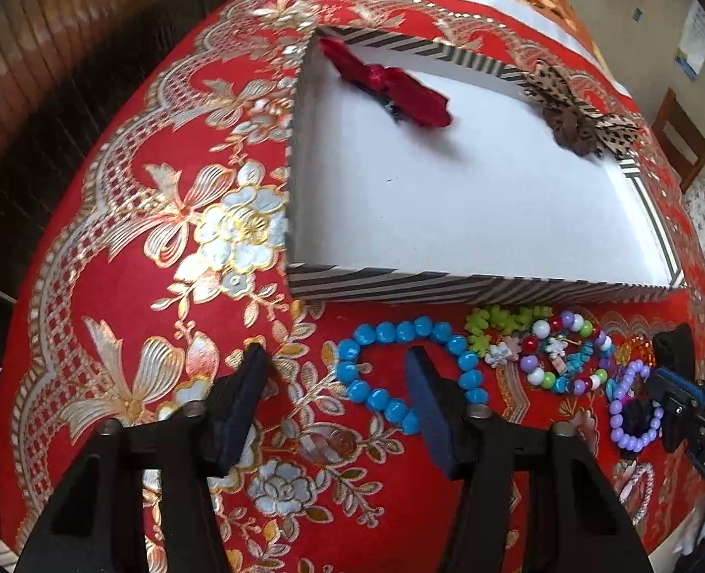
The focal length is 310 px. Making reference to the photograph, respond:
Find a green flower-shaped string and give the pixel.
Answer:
(508, 325)

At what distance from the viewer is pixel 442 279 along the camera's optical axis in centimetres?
10.7

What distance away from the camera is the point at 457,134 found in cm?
19.3

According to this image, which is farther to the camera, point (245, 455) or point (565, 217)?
point (565, 217)

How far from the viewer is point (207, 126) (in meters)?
0.17

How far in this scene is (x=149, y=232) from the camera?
0.451 ft

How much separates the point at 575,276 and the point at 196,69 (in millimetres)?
349

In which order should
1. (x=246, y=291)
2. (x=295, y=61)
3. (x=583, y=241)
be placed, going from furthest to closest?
(x=295, y=61)
(x=583, y=241)
(x=246, y=291)

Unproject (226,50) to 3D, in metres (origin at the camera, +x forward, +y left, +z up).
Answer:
(0.214, 0.120, 0.231)

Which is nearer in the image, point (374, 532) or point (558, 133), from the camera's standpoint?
point (374, 532)

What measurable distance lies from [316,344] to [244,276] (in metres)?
0.05

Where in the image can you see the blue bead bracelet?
(406, 332)

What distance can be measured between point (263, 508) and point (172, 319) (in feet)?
0.31

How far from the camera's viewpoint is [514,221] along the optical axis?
0.17 m

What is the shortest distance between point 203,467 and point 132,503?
0.03 metres

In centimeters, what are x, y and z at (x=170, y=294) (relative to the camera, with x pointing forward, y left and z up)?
(12.8, 8.7, -0.4)

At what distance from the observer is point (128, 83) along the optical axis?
0.906 ft

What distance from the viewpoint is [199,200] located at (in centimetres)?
14.8

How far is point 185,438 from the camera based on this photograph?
63 mm
